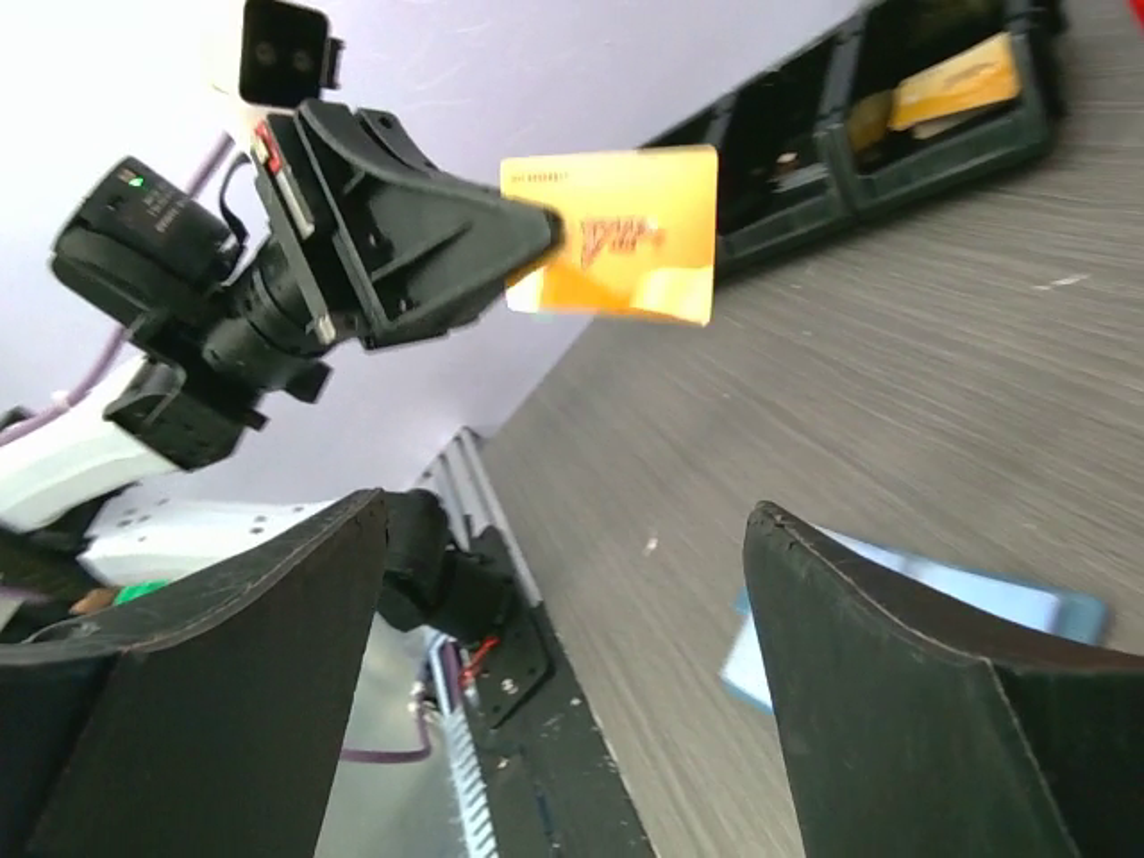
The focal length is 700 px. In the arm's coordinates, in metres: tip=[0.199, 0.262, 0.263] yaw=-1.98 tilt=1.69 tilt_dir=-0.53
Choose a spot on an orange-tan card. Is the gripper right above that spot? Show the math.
Orange-tan card: pixel (637, 210)
Going straight down, the gripper lands at: (1009, 833)
Error right in the image ≈ 0.029 m (measured in the arm's xy plane; from this camera angle, the point appears left of the landing spot)
Error up in the image ≈ 0.120 m
Image right, in the arm's axes = (cos(yaw), sin(yaw)) = (cos(-1.98), sin(-1.98)) = (-0.398, -0.917)
Image up, in the arm's axes = (-sin(yaw), cos(yaw)) = (0.917, -0.398)
Move = error right × image right + error up × image up = 0.029 × (-0.398, -0.917) + 0.120 × (0.917, -0.398) = (0.098, -0.074) m
New position = tip + move = (0.199, 0.262) + (0.098, -0.074) = (0.297, 0.188) m
Distance to move = √(0.098² + (-0.074)²) = 0.123 m
Lined up (within 0.02 m)? 0.123 ≥ 0.02, so no
